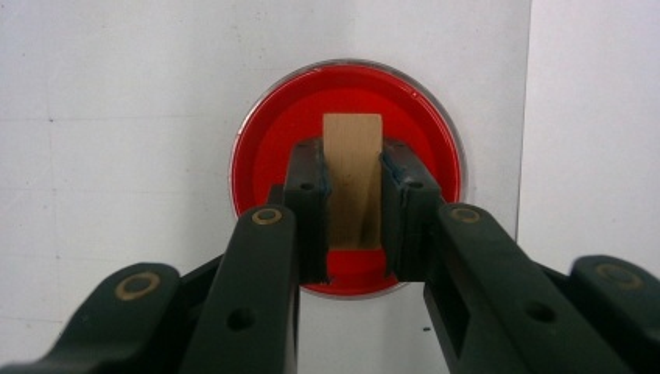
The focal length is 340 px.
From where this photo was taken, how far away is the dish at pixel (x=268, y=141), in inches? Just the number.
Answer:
5
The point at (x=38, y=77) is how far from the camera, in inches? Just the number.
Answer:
6
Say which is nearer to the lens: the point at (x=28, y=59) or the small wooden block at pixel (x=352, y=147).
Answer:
small wooden block at pixel (x=352, y=147)
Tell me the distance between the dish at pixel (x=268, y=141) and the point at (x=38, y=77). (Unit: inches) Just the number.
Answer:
4
